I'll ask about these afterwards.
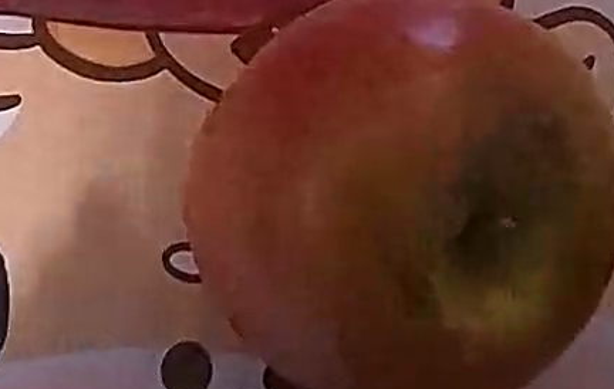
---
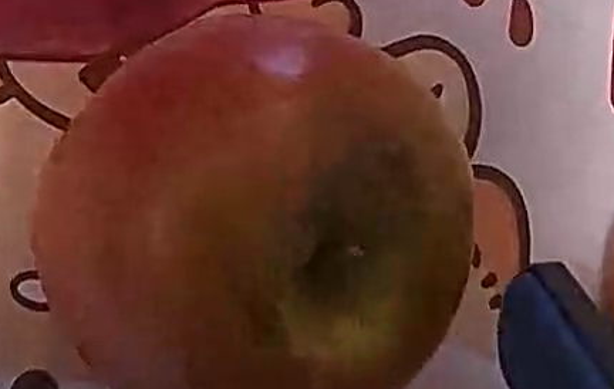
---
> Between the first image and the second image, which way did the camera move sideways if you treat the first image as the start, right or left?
right
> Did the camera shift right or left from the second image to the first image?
left
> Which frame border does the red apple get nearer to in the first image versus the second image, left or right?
right
